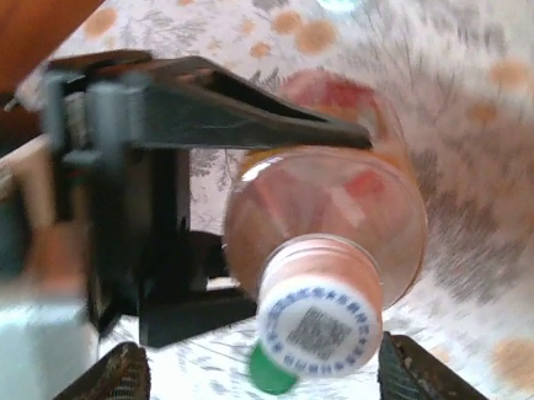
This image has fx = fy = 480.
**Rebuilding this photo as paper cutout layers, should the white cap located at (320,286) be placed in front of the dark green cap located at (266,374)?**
yes

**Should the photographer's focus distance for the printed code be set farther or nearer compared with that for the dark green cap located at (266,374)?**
nearer

